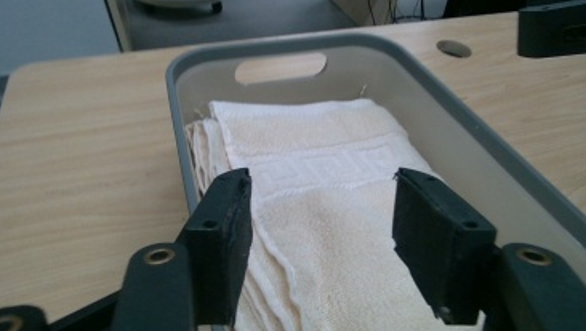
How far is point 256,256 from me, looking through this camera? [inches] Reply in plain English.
The distance from the camera to point 256,256 comes out to 7.3 in.
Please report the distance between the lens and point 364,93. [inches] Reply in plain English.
Point 364,93 has a depth from the camera of 13.3 in.
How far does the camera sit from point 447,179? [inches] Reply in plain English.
The camera depth at point 447,179 is 10.4 in.
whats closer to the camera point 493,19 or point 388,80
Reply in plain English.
Of point 493,19 and point 388,80, nearest the camera position is point 388,80.
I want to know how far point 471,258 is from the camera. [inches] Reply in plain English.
The distance from the camera to point 471,258 comes out to 2.8 in.
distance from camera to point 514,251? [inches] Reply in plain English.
The z-distance from the camera to point 514,251 is 2.6 in.
